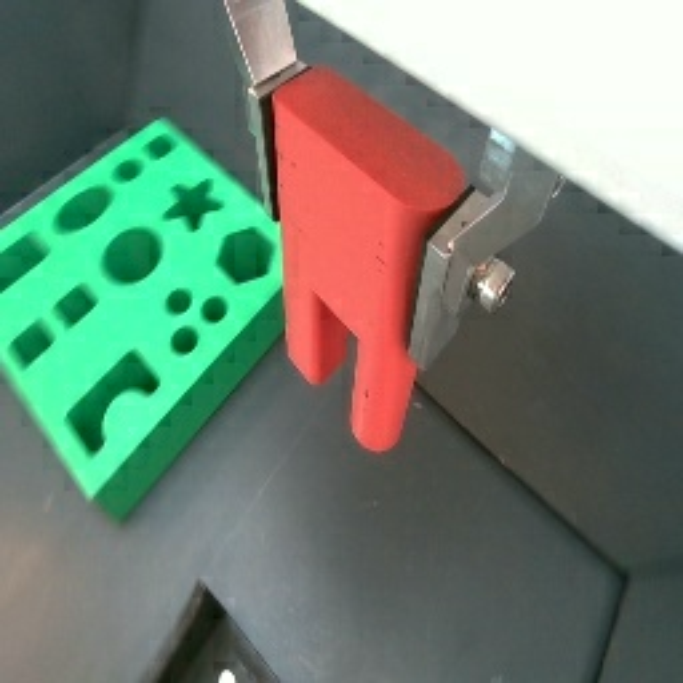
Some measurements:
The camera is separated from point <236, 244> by 15.6 in.
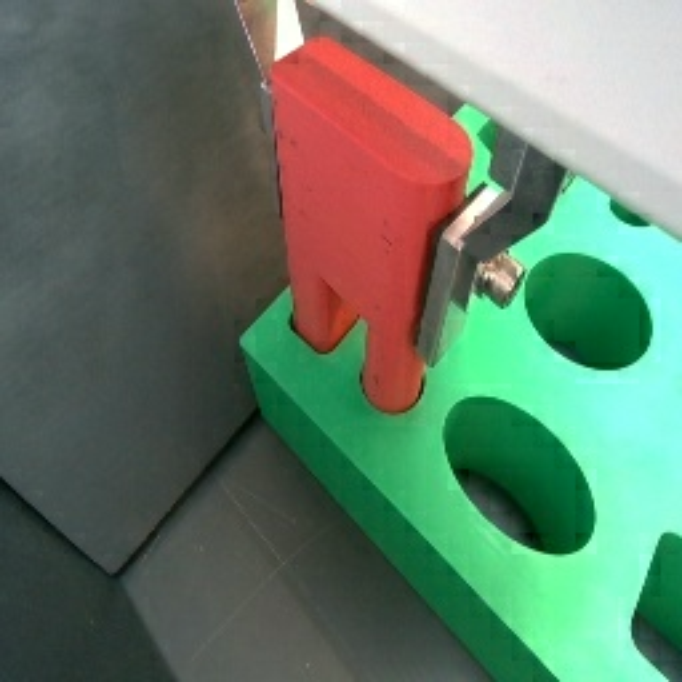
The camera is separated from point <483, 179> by 9.1 in.
